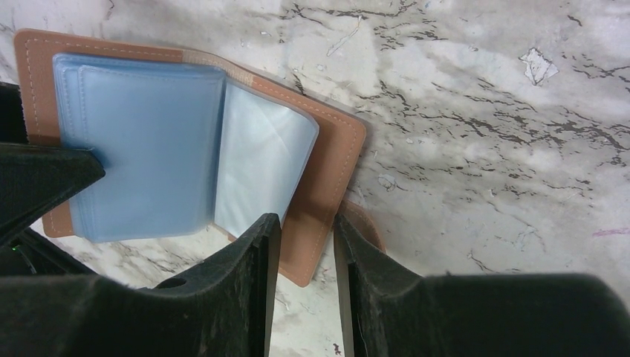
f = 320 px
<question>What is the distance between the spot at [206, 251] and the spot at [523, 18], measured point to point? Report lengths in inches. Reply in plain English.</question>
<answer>The real-world distance between the spot at [206, 251] and the spot at [523, 18] is approximately 8.4in.</answer>
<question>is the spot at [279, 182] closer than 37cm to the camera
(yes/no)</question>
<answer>yes</answer>
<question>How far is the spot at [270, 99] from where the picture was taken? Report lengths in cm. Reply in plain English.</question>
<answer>The range from the camera to the spot at [270, 99] is 14.8cm.</answer>
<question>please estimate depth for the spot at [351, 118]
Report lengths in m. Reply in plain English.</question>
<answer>From the lens, the spot at [351, 118] is about 0.140m away.</answer>
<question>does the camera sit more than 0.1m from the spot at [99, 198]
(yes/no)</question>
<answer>yes</answer>
